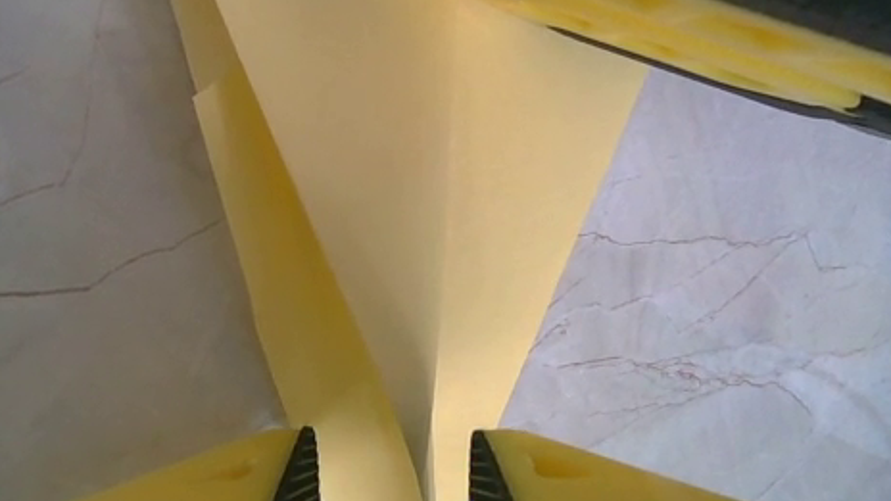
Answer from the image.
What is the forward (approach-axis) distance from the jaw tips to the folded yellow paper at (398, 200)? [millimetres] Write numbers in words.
twenty-four millimetres

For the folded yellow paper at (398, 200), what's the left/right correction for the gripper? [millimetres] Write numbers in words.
right one millimetre

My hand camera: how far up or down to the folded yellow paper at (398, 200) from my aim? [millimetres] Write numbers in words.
up twenty-five millimetres

